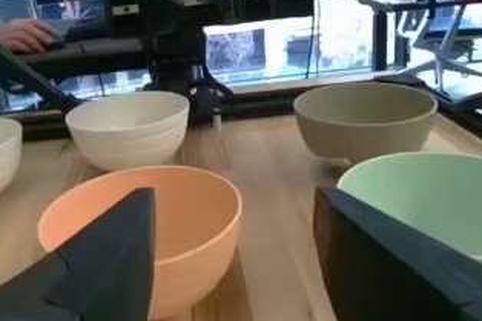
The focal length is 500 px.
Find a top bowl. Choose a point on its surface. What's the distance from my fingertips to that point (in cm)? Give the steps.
Where the fingertips would meet: at (242, 207), depth ≈ 10.9 cm
Top bowl: at (373, 111), depth ≈ 60.4 cm
Forward = object depth − fingertip depth = 60.4 − 10.9 = 49.5 cm
Right of the fingertips ≈ 20.7 cm
Down from the fingertips ≈ -3.2 cm
Straight-line distance = √(forward² + right² + down²) = √(49.5² + 20.7² + (-3.2)²) = 53.7 cm
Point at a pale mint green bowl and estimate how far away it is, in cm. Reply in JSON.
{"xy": [472, 200], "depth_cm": 39.0}
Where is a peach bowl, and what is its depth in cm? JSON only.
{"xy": [200, 200], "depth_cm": 41.5}
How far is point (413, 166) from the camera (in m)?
0.41
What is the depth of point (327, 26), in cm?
352.8
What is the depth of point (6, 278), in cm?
43.1
